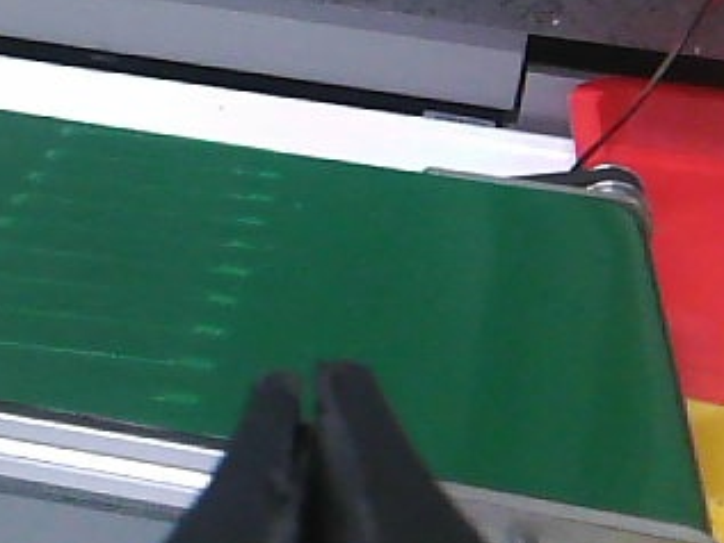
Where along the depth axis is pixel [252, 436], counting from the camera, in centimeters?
It's roughly 9.8 centimeters from the lens.

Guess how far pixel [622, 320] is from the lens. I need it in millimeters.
Pixel [622, 320] sits about 332 millimeters away.

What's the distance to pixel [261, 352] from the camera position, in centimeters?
It's about 30.0 centimeters away.

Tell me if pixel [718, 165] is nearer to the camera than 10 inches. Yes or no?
No.

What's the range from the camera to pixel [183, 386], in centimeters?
Estimated at 28.5 centimeters.

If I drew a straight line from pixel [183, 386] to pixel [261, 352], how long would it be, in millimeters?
Straight line: 25 millimeters.

